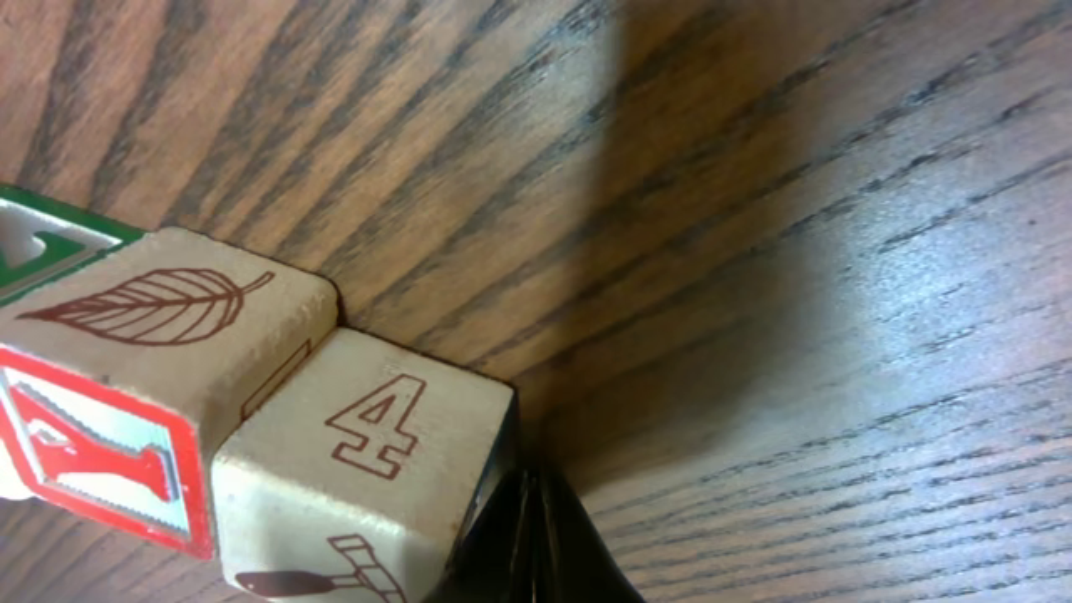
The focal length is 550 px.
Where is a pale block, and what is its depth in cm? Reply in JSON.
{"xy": [352, 468], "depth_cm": 6.5}
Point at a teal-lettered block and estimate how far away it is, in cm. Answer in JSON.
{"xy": [57, 237], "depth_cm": 8.5}
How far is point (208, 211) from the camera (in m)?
0.082
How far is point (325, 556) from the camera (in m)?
0.065
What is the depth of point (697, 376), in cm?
7.8
